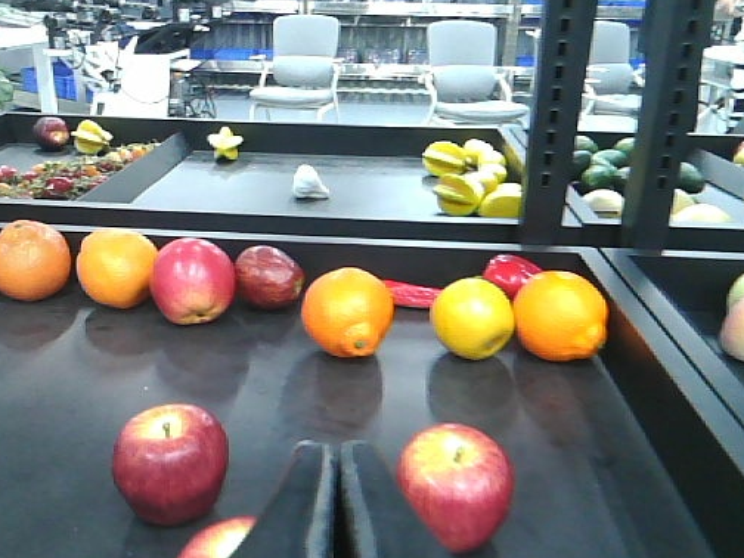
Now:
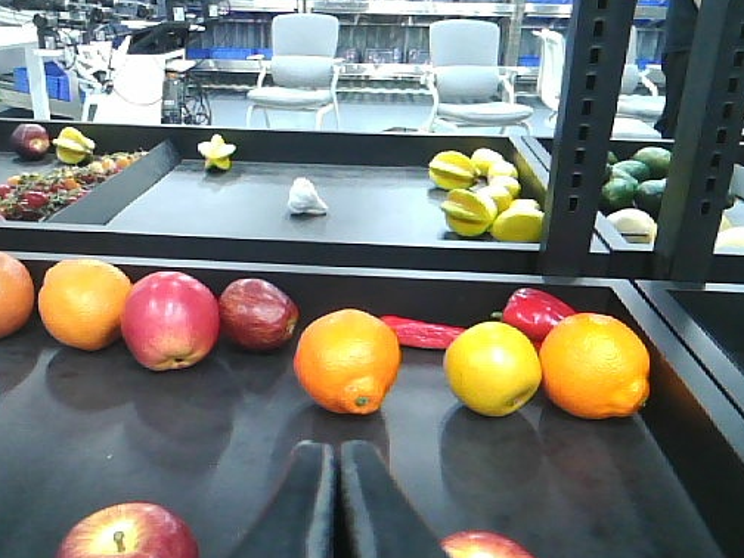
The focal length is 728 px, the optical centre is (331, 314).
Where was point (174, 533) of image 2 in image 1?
[210, 424]
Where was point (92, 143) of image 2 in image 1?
[108, 135]
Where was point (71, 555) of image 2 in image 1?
[130, 438]
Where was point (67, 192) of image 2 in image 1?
[89, 178]
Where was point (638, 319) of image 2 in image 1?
[600, 278]
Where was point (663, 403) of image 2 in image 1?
[618, 347]
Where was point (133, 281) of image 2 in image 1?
[159, 247]
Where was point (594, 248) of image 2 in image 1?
[567, 222]
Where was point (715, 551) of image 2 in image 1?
[652, 456]
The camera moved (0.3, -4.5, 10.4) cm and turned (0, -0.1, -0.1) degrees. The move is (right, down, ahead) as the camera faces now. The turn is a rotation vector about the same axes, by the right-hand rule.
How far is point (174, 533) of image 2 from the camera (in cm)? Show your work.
In image 1: (210, 424)
Lens distortion: small
Without the rotation = (210, 424) rotated by (0, 0.1, 0.1) degrees = (211, 424)
Shift in y = 424 - 533 = -109 px
Pixels from centre = 424 - 314 = 110 px
Depth = (focal length · move down - pixels from centre · move ahead) / shift = (728 · (-4.5) - 110 · 10.4) / (-109) = (-3276 - 1144) / (-109) = -4420 / (-109) = 40.6 cm
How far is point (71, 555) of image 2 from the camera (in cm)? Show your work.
In image 1: (130, 438)
Lens distortion: small
Without the rotation = (130, 438) rotated by (0, 0.1, 0.1) degrees = (131, 438)
Shift in y = 438 - 555 = -117 px
Pixels from centre = 438 - 314 = 124 px
Depth = (focal length · move down - pixels from centre · move ahead) / shift = (728 · (-4.5) - 124 · 10.4) / (-117) = (-3276 - 1289.6) / (-117) = -4565.6 / (-117) = 39.0 cm
